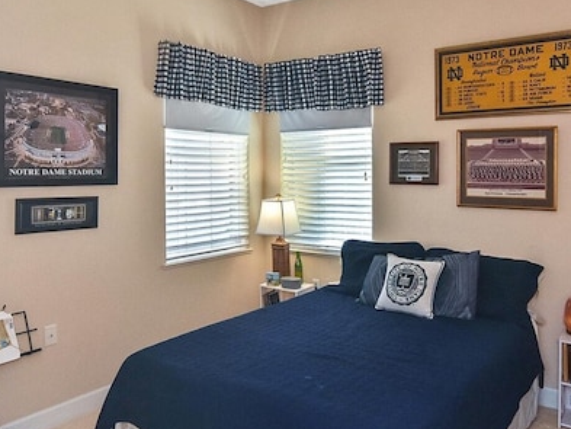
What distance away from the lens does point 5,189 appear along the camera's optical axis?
118 inches

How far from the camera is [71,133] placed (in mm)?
3248

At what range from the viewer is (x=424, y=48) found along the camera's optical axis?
146 inches

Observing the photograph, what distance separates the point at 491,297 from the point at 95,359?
2501mm

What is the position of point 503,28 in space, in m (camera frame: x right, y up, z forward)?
(1.43, 1.22, 3.37)

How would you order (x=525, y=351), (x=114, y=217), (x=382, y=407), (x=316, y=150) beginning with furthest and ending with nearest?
(x=316, y=150) > (x=114, y=217) > (x=525, y=351) > (x=382, y=407)

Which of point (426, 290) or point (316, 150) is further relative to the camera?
point (316, 150)

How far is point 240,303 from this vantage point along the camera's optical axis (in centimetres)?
450

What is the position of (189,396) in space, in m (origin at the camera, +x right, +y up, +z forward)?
(-0.40, -0.77, 2.31)

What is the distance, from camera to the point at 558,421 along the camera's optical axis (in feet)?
9.94

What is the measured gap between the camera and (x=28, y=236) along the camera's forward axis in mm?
3104

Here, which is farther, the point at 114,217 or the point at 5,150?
the point at 114,217

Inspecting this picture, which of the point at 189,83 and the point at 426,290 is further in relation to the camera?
the point at 189,83

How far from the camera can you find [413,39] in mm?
3756

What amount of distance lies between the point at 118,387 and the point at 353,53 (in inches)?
109

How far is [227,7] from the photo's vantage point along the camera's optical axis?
13.8 ft

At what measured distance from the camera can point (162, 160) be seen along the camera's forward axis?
3.81 meters

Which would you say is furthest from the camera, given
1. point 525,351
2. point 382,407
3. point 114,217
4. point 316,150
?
point 316,150

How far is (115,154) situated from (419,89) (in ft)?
7.00

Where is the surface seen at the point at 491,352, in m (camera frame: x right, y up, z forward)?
(1.01, -0.67, 2.57)

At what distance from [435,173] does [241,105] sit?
1629mm

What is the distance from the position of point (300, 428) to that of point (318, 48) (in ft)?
10.2

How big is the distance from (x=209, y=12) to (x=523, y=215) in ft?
8.92
